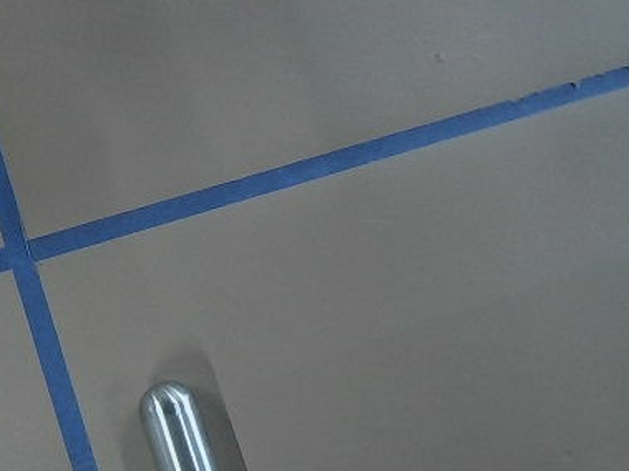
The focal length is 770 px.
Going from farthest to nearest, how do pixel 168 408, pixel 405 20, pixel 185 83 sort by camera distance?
pixel 405 20 > pixel 185 83 > pixel 168 408

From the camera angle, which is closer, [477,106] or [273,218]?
[273,218]

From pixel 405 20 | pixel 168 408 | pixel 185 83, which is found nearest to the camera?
pixel 168 408

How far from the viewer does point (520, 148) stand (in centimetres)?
36.8

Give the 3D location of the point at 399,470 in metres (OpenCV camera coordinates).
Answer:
(0.037, 0.104, 0.341)

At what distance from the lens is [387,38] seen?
360 millimetres

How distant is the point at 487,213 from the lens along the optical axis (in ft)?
1.187

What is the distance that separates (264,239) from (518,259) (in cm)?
11.8

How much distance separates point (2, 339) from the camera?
0.313 meters

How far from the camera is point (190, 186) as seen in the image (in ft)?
1.099

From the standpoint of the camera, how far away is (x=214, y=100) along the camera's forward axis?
341 millimetres

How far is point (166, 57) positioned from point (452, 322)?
0.570ft

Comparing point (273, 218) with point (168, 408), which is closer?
point (168, 408)

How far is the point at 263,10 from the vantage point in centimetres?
34.9

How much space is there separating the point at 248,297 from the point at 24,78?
13.5 cm

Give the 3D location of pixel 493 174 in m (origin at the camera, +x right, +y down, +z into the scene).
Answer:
(0.082, -0.028, 0.364)

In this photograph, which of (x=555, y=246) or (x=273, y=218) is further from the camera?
(x=555, y=246)

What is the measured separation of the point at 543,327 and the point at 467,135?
95 millimetres

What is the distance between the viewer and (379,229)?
351mm

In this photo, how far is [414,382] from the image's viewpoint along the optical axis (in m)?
0.347

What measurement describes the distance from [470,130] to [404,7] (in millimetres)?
64

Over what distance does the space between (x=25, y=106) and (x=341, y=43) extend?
14.2 cm

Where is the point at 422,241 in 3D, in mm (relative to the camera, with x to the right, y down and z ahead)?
(48, 3, 354)
